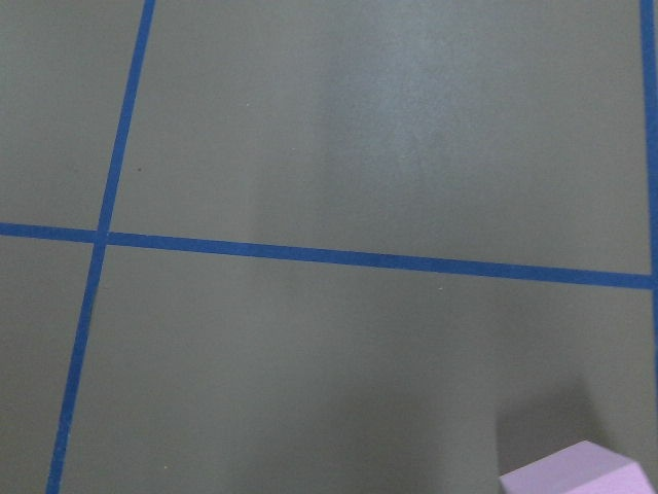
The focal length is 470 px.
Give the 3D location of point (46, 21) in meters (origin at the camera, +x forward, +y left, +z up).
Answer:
(0.422, 0.253, 0.201)

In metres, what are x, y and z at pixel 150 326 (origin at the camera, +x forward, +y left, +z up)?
(0.363, 0.137, -0.062)

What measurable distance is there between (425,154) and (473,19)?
12.2 cm

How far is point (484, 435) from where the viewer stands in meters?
0.326

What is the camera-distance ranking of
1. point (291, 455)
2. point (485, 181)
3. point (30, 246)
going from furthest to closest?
point (30, 246), point (485, 181), point (291, 455)

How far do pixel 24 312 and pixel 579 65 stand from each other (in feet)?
1.564

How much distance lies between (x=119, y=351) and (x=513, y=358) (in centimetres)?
29.1

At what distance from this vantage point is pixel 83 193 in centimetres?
38.8

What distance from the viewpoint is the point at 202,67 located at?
1.308 feet

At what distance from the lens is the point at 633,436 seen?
1.040 ft

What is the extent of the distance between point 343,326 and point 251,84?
21.1 centimetres

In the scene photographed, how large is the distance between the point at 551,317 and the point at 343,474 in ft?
0.602

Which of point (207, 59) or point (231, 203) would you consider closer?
point (231, 203)

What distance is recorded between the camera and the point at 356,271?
355 millimetres

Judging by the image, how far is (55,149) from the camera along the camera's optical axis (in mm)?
398

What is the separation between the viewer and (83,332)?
0.367 meters

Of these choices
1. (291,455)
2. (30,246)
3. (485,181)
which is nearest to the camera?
(291,455)

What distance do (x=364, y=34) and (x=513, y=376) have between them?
28.9 centimetres

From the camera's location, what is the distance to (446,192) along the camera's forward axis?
1.179 feet

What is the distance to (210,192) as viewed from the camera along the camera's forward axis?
1.239 feet

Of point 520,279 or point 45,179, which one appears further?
point 45,179

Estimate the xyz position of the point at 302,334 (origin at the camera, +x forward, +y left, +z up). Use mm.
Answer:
(351, 20, -66)
